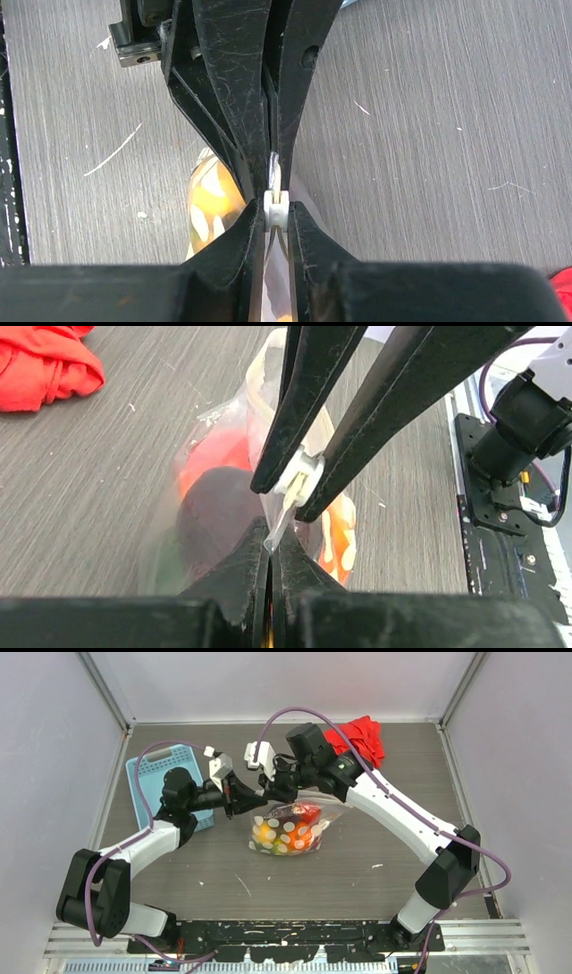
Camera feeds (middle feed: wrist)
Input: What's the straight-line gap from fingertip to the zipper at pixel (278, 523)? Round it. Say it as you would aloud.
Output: One inch
